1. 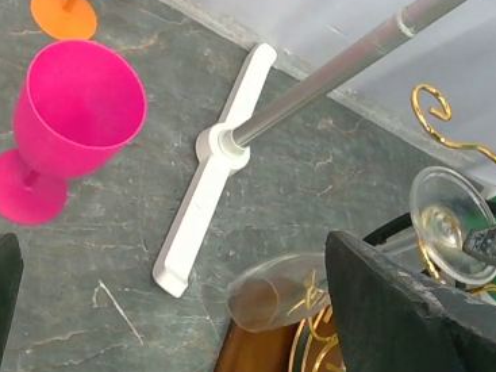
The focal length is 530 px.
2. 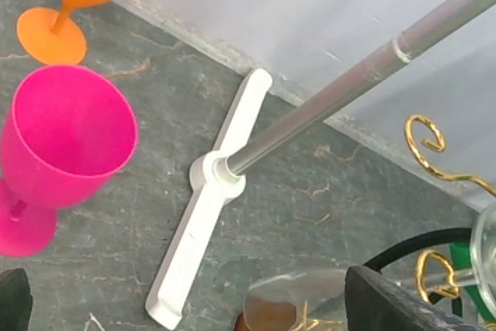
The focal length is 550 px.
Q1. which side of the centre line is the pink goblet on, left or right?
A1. Left

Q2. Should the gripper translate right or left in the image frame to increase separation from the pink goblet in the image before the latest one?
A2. Right

